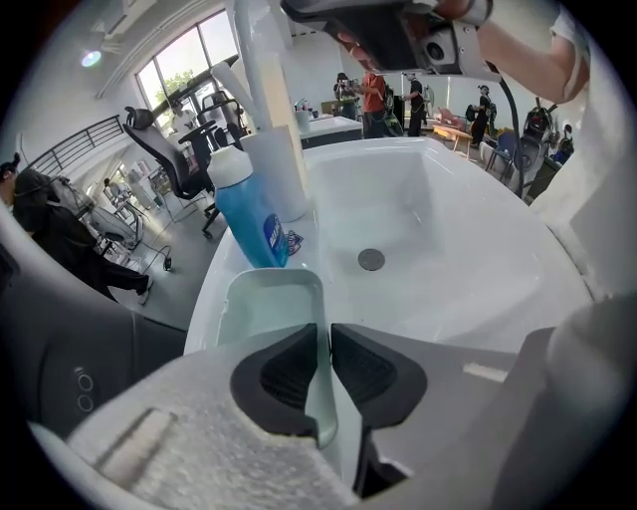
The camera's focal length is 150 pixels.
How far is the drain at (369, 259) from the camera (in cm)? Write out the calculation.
True size ≈ 6.2 cm
Edges: (357, 259), (384, 259)
Apparent size = 384 − 357 = 27 px
Distance = focal length × true size ÷ apparent size = 150 × 6.2 ÷ 27 = 34.4 cm
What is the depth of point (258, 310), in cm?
12.0
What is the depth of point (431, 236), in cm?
32.5
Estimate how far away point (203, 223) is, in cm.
127.2
